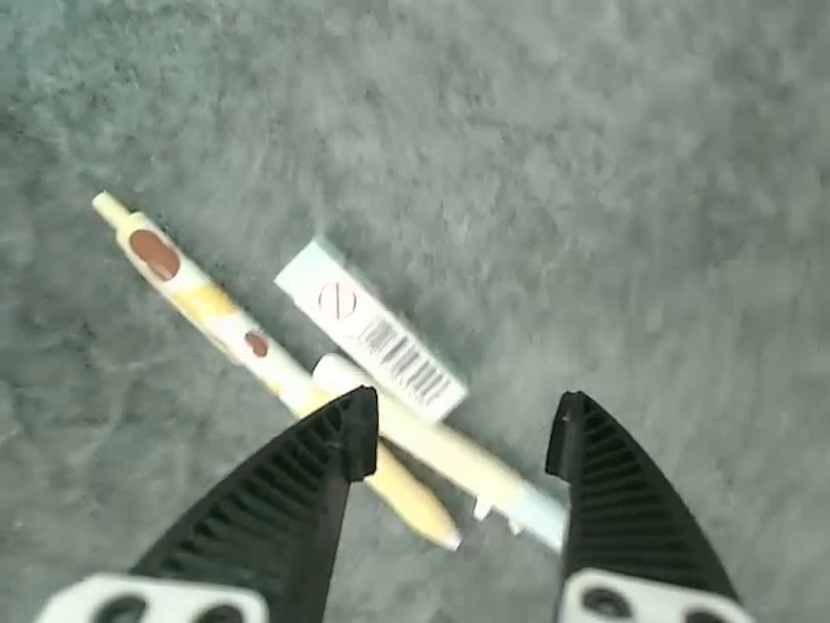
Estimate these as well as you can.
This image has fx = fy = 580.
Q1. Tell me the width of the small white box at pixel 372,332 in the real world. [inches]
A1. 0.7 in

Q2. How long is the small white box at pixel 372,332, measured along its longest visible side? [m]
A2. 0.064 m

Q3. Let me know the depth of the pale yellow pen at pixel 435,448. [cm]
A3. 17.6 cm

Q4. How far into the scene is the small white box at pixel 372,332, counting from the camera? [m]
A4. 0.168 m

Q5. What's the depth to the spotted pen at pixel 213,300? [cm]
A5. 16.5 cm

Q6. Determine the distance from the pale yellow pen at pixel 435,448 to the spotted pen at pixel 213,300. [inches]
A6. 3.1 in

